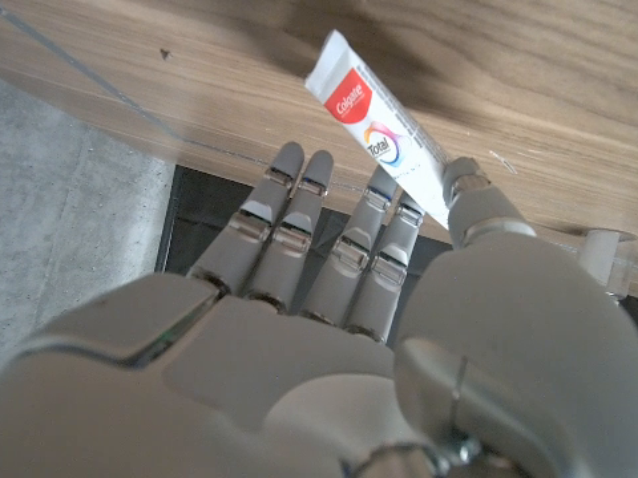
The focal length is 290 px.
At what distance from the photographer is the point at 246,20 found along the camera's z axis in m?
0.152

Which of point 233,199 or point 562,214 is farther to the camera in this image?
point 233,199

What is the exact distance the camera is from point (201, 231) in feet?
2.403

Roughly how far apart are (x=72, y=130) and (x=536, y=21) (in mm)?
658

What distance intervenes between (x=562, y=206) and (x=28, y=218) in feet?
2.340

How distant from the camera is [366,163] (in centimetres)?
29.9

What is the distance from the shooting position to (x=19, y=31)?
0.259m

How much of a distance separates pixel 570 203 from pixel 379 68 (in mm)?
205

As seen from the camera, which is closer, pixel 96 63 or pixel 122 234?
pixel 96 63

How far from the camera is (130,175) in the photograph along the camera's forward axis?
2.223 feet

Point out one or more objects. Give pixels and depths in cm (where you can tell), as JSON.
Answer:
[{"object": "tube", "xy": [375, 122]}, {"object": "white bottle", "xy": [604, 250], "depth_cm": 25.9}]

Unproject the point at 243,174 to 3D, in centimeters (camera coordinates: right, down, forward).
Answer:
(-13.6, -11.0, 56.9)

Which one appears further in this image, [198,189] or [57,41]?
[198,189]

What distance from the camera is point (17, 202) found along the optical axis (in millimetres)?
489

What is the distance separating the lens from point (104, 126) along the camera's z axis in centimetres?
52.7

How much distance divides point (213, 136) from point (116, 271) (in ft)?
1.594

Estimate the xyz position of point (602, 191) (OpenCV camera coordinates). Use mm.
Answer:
(203, -31, 193)

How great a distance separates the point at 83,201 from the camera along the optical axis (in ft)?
1.930
